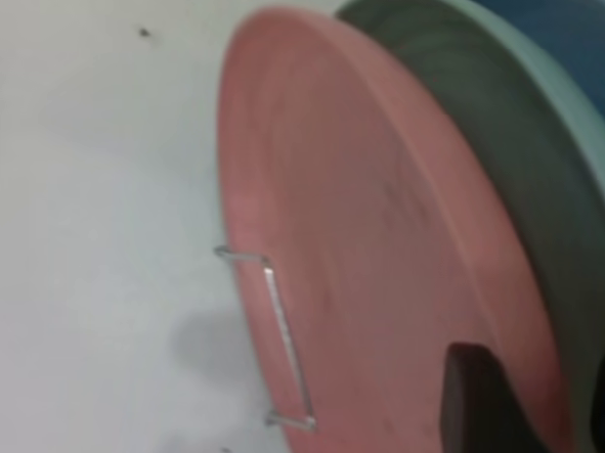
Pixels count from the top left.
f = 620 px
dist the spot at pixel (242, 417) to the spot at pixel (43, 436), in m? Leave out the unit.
0.092
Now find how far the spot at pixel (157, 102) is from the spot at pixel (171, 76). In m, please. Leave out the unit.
0.016
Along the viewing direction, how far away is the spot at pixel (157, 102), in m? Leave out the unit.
0.321
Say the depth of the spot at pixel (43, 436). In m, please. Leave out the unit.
0.287
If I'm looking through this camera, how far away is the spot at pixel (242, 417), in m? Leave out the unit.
0.308
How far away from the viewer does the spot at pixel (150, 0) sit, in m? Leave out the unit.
0.328
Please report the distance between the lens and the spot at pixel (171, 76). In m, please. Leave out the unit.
0.325
